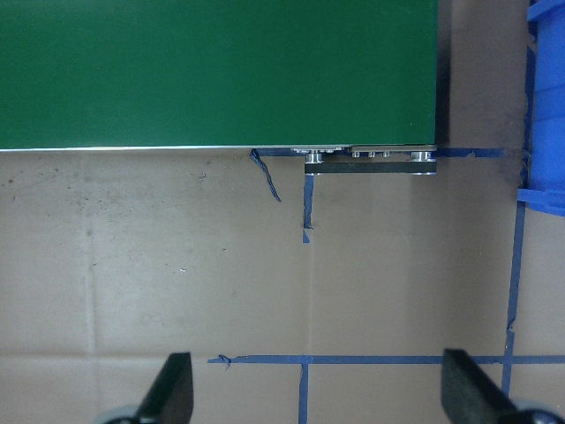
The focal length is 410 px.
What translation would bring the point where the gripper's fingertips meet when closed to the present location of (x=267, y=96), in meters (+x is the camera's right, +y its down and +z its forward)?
(-0.030, -0.163, 0.214)

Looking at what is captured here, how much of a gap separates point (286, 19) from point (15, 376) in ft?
1.64

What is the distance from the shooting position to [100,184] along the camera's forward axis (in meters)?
0.45

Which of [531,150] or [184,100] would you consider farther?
[531,150]

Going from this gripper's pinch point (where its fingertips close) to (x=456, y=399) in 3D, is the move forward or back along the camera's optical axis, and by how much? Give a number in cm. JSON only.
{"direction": "back", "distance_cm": 2.7}

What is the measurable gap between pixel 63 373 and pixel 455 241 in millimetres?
479

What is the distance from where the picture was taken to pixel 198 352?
47.4 cm

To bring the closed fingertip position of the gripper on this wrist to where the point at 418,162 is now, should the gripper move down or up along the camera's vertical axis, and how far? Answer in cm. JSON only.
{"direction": "up", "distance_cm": 10.4}

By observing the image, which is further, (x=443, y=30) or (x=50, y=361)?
(x=50, y=361)

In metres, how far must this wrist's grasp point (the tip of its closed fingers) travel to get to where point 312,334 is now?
0.32

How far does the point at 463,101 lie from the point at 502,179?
0.10 meters

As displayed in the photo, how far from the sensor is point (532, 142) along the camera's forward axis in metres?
0.44

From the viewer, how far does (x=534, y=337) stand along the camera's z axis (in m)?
0.47

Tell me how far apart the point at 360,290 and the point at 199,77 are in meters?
0.28

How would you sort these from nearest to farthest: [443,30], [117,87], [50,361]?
1. [117,87]
2. [443,30]
3. [50,361]

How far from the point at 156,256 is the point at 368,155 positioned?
0.26 m

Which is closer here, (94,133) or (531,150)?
(94,133)

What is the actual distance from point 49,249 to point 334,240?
320 mm

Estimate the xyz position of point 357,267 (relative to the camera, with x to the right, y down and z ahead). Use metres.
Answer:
(0.079, 0.066, 0.462)

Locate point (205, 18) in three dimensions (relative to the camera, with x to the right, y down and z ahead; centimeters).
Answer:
(-7.4, -17.2, 36.6)

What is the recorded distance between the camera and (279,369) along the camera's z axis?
18.74 inches

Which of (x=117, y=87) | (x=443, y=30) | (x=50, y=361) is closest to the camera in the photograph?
(x=117, y=87)

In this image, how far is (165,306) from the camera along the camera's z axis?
467mm

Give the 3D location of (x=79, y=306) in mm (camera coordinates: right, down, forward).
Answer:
(-239, 111, 467)

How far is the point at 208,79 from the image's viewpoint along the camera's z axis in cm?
37.2

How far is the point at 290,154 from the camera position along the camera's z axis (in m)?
0.45

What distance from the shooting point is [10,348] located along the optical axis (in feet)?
1.55
